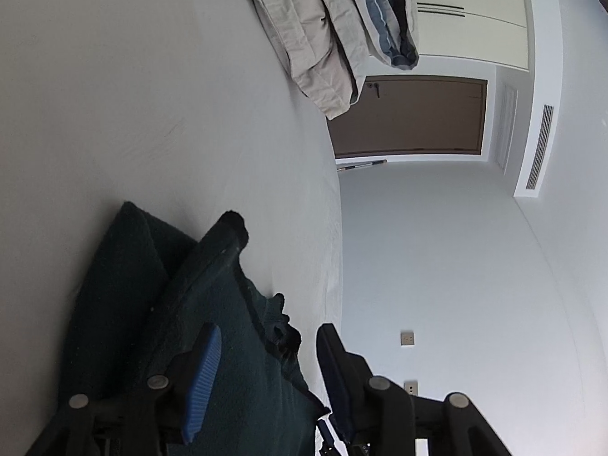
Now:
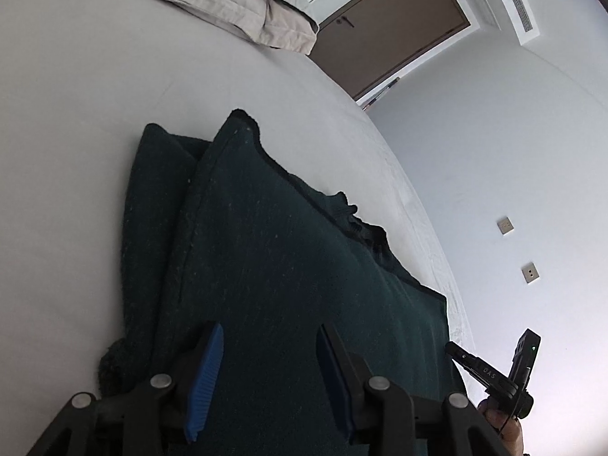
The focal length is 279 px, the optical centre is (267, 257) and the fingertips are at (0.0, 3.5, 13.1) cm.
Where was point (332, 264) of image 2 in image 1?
[244, 391]
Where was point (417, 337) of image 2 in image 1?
[287, 450]
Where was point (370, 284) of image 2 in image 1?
[269, 408]
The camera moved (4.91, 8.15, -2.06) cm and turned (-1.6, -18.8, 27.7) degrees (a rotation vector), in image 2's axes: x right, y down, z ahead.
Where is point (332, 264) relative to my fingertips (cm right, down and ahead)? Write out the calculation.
In image 1: (244, 391)
Lens distortion: too large to triangulate
Estimated depth ≈ 23.1 cm
Right of the camera = (x − centre x) × depth / focal length = (332 − 267) × 23.1 / 279 = 5.4 cm
Down from the camera = (y − centre y) × depth / focal length = (264 − 257) × 23.1 / 279 = 0.6 cm
From the fingertips = (right, down, depth) − fingertips = (5.4, 0.6, 23.1) − (0.0, 3.5, 13.1) = (5.4, -2.9, 10.0) cm
Between the fingers? no
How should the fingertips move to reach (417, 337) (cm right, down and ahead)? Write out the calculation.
In image 1: (287, 450)
Lens distortion: too large to triangulate
Estimated depth ≈ 30.6 cm
Right of the camera ≈ 19.0 cm
Down from the camera ≈ 10.1 cm
From the fingertips = (right, down, depth) − fingertips = (19.0, 10.1, 30.6) − (0.0, 3.5, 13.1) = (19.0, 6.6, 17.5) cm
Between the fingers? no
